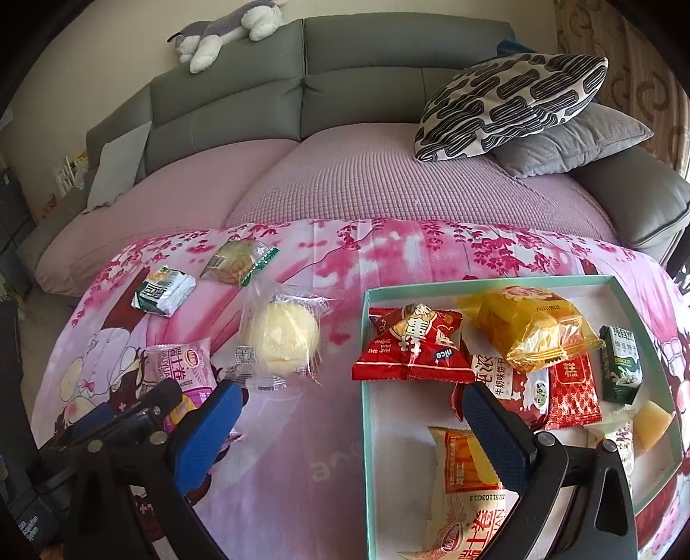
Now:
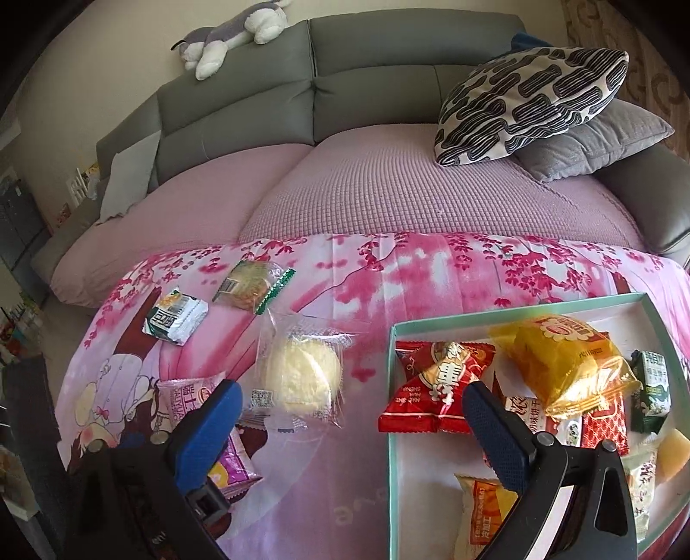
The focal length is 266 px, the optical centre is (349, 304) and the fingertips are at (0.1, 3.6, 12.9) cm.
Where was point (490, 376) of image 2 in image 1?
[457, 337]
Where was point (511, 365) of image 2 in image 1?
[479, 331]
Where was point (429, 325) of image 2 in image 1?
[400, 293]
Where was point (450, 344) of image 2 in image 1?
[418, 305]
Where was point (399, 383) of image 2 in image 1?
[371, 339]
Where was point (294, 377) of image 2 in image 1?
[276, 333]
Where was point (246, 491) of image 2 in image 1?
[226, 450]
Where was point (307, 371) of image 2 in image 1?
[287, 329]
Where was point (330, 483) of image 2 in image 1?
[308, 440]
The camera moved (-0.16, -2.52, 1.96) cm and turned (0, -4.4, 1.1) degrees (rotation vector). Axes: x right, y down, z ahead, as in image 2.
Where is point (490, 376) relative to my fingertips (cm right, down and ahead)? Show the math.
Same point in image 1: (457, 337)
Lens distortion: too large to triangulate
Depth: about 15.7 cm
Right of the camera: about 9.5 cm
Down from the camera: about 4.9 cm
Offset = (right, down, depth) - fingertips = (9.5, 4.9, 15.7) - (0.1, 3.6, 12.9) = (9.4, 1.3, 2.8) cm
Between the fingers? no
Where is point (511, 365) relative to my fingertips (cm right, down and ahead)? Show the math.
Same point in image 1: (479, 331)
Lens distortion: too large to triangulate
Depth: about 16.5 cm
Right of the camera: about 11.8 cm
Down from the camera: about 4.5 cm
Offset = (right, down, depth) - fingertips = (11.8, 4.5, 16.5) - (0.1, 3.6, 12.9) = (11.7, 0.9, 3.6) cm
Between the fingers? no
